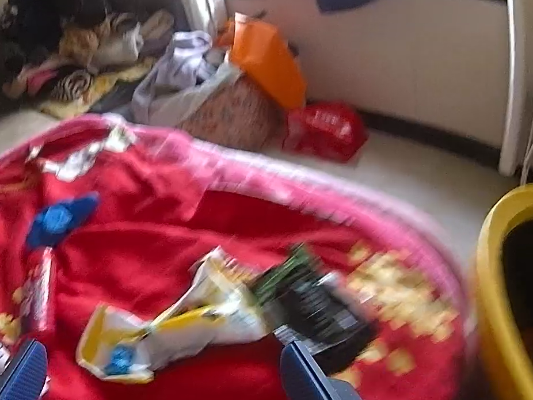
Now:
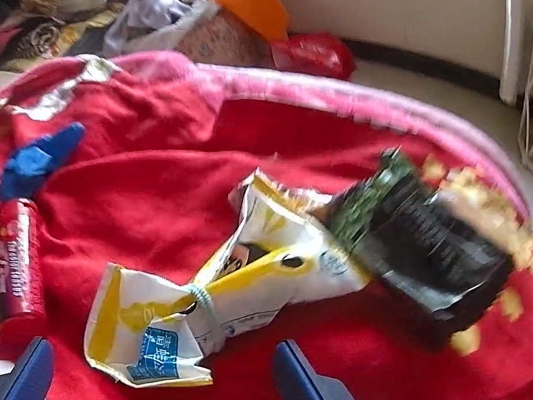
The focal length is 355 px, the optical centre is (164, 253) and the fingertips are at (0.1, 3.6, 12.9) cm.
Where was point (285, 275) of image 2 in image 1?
[207, 324]
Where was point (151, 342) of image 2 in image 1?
[118, 353]
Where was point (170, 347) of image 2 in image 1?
[128, 358]
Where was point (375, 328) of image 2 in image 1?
[269, 365]
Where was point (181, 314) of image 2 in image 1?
[137, 339]
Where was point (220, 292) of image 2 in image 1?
[164, 329]
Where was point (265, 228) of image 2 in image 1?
[206, 292]
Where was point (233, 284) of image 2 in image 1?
[173, 325]
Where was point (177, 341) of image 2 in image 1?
[133, 355]
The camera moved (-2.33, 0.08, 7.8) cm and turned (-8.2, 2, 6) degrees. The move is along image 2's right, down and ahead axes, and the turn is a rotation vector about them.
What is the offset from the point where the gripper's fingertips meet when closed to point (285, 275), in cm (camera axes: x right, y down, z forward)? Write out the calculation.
Same point in image 1: (207, 324)
Lens distortion: small
With the camera's turn undone = (207, 324) rotated by (8.2, -2, -6) degrees = (198, 268)
Disparity in x = 198 - 285 = -87 px
Pixels from centre = 198 - 164 = 34 px
Depth = (focal length × move right - pixels from centre × move ahead) / disparity = (355 × (-2.33) - 34 × 7.8) / (-87) = (-827.15 - 265.2) / (-87) = -1092.35 / (-87) = 12.6 cm
Right of the camera ≈ 4.5 cm
Down from the camera ≈ 0.8 cm
From the fingertips = (right, down, depth) - fingertips = (4.5, 0.8, 12.6) - (0.1, 3.6, 12.9) = (4.4, -2.8, -0.3) cm
Would closing now pinch that exact spot? no
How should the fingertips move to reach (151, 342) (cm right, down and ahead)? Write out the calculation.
Same point in image 1: (118, 353)
Lens distortion: too large to triangulate
Depth ≈ 11.7 cm
Right of the camera = (x - centre x) × depth / focal length = (151 - 164) × 11.7 / 355 = -0.4 cm
Down from the camera = (y - centre y) × depth / focal length = (342 - 253) × 11.7 / 355 = 2.9 cm
From the fingertips = (right, down, depth) - fingertips = (-0.4, 2.9, 11.7) - (0.1, 3.6, 12.9) = (-0.5, -0.7, -1.2) cm
Would closing now pinch that exact spot? yes
